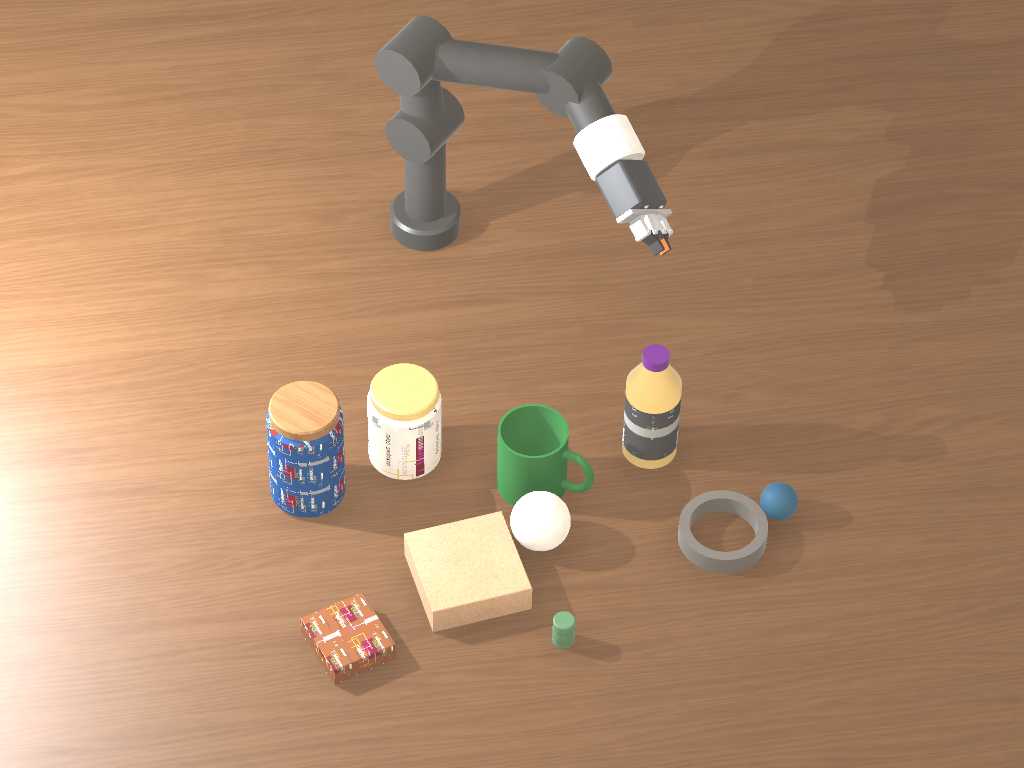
the point at (975, 345) range from camera: 3.81 m
the box at (348, 638) range from camera: 3.49 m
the ball at (779, 501) range from camera: 3.61 m
the point at (473, 88) range from camera: 4.09 m
the point at (771, 206) range from camera: 3.96 m
